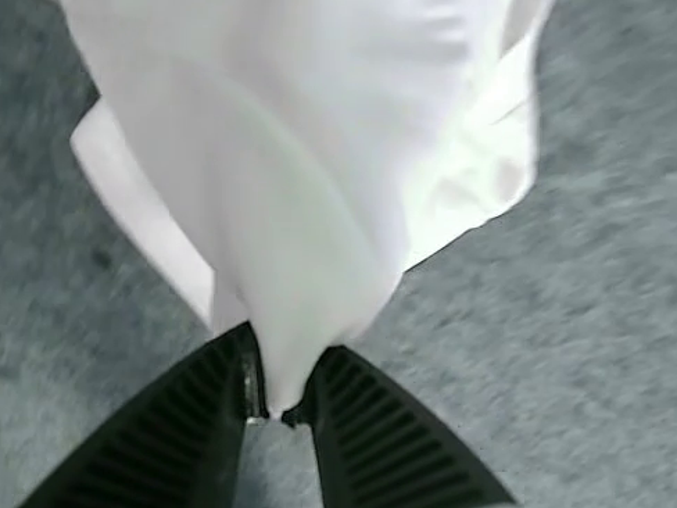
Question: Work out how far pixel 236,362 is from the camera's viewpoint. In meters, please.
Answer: 0.114

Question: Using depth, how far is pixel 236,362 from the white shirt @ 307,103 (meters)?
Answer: 0.087

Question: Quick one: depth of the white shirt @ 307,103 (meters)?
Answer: 0.174

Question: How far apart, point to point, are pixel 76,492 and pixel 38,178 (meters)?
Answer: 0.171

